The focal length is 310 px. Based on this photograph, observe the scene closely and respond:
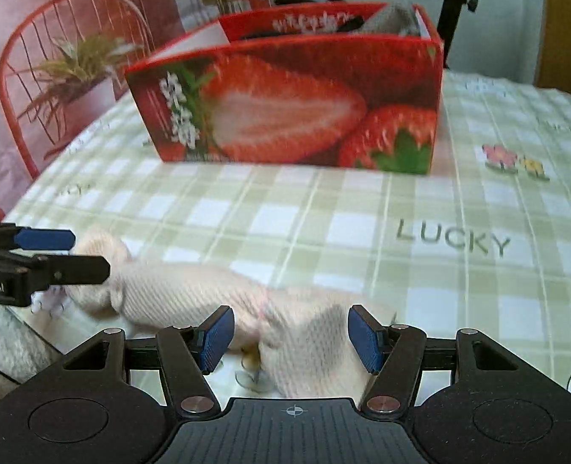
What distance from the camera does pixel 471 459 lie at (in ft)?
0.117

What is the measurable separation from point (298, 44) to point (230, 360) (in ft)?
0.759

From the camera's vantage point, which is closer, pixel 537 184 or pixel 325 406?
pixel 325 406

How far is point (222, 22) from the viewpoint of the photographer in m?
0.413

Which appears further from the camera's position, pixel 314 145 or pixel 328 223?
pixel 314 145

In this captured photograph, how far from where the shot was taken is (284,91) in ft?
0.821

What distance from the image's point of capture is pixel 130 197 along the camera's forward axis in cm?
33.2

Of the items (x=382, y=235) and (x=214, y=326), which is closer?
(x=214, y=326)

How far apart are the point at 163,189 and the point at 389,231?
238 millimetres

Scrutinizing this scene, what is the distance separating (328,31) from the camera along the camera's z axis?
38.2cm

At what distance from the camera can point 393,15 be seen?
0.247 m

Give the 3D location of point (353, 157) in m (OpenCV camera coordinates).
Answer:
(0.062, -0.068, 0.282)

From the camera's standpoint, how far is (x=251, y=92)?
0.851 feet

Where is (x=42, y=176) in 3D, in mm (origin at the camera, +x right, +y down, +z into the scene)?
(-445, -103, 449)

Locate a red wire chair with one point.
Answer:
[3, 89]

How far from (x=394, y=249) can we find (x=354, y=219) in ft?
0.143

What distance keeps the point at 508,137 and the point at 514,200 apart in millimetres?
121

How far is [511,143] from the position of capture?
0.286 meters
